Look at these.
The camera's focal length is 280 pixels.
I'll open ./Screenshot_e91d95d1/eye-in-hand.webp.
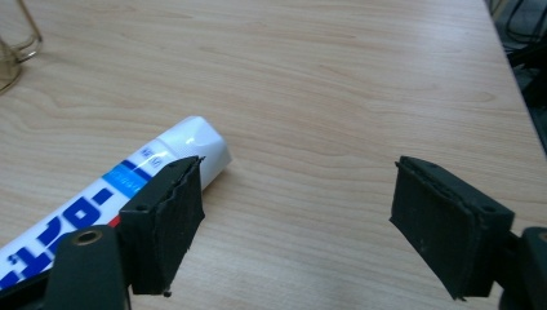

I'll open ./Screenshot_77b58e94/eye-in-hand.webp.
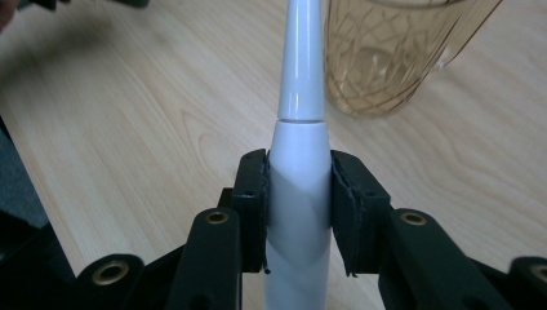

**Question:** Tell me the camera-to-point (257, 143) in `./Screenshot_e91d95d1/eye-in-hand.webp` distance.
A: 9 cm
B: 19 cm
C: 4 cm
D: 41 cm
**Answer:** B

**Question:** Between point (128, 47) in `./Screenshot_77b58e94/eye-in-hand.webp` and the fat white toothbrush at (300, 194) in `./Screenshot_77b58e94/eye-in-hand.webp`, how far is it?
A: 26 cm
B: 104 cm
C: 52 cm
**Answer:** A

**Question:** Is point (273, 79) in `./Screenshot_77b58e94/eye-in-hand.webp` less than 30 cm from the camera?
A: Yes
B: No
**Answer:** A

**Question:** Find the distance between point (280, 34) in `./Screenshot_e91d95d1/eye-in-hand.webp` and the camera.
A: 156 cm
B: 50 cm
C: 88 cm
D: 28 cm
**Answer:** D

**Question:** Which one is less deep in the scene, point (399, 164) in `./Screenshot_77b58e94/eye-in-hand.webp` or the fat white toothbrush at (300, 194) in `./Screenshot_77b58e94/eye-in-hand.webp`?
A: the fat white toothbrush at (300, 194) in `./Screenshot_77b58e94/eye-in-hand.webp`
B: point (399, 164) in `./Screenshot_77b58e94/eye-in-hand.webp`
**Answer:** A

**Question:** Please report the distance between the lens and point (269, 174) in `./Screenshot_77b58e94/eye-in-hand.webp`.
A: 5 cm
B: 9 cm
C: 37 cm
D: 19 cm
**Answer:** B

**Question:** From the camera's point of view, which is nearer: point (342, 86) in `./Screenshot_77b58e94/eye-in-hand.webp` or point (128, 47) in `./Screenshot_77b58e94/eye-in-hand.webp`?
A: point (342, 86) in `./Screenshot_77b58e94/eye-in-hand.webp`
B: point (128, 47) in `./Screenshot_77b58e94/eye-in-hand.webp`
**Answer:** A

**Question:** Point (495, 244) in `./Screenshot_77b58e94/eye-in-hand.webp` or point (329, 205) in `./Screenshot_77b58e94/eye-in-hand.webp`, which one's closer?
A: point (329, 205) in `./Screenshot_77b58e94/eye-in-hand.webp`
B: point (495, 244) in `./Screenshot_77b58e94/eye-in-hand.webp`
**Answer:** A

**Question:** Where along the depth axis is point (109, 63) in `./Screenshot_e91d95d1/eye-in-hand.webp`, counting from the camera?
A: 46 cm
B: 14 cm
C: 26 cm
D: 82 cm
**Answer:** C

